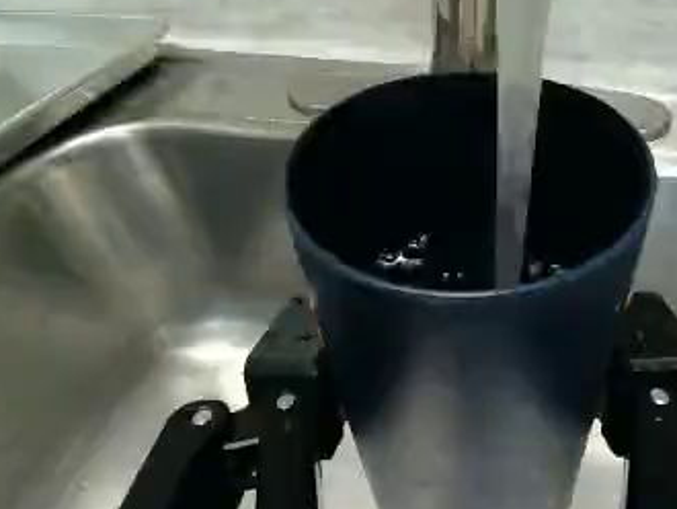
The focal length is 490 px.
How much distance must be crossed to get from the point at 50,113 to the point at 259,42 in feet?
0.533

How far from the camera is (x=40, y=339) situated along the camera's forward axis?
38.9 centimetres

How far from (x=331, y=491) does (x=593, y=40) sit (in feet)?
1.238

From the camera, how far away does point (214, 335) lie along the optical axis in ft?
1.509

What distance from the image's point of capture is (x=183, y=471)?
4.92 inches

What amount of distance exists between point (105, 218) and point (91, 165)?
4.2 cm

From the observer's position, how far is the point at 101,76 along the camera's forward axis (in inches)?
14.88

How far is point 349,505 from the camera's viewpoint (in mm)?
367

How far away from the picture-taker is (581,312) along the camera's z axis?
7.5cm

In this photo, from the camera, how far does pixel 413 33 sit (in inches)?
14.70

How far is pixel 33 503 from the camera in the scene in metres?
0.391

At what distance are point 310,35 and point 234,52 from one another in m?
0.067

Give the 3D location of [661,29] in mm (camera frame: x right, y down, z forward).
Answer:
(229, -161, 294)

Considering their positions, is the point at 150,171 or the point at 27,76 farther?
the point at 27,76

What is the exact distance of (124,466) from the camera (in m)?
0.413

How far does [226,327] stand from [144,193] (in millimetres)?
130

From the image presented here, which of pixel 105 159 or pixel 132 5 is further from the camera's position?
pixel 132 5

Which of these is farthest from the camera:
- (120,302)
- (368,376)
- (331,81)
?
(120,302)

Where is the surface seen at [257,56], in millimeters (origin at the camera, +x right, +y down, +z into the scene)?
(-67, -165, 419)

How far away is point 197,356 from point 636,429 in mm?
395

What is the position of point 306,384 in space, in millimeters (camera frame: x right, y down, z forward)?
(-7, 32, 136)

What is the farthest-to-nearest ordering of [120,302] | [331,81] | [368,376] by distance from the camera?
[120,302]
[331,81]
[368,376]

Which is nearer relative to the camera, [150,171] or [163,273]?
[150,171]
